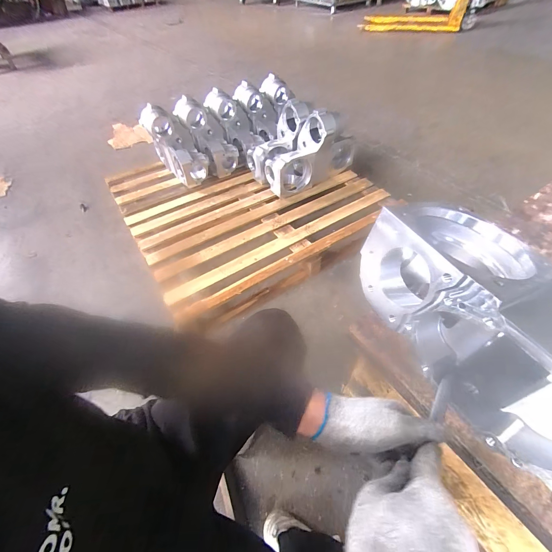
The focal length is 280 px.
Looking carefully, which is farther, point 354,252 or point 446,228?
point 354,252

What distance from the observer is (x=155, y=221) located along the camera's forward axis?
1.264 metres

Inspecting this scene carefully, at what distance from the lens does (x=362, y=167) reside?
1750 mm

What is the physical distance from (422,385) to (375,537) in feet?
0.856

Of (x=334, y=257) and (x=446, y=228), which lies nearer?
(x=446, y=228)

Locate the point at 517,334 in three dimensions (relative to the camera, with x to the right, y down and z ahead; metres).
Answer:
(0.245, 0.060, 0.283)

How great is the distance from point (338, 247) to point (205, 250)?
1.951ft

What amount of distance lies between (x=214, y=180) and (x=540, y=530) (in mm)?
1488

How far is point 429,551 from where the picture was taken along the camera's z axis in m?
0.190

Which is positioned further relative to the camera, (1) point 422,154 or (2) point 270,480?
(1) point 422,154

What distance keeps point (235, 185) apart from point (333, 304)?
0.789 meters

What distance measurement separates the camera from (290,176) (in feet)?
4.602

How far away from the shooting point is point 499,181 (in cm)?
152.6

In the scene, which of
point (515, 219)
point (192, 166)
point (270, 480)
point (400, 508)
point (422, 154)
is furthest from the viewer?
point (422, 154)

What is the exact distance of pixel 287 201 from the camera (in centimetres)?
130.2

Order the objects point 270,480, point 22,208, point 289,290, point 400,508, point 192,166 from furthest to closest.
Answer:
point 22,208, point 192,166, point 289,290, point 270,480, point 400,508

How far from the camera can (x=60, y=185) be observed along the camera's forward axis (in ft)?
5.466

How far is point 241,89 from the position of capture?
4.559ft

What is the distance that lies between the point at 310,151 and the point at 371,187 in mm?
346

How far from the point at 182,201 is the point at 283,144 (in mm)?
559

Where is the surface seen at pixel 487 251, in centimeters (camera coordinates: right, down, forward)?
(31.9, -3.7, 41.8)

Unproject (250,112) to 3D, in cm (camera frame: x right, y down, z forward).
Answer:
(-13.3, -85.1, 144.2)

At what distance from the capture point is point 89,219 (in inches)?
58.13
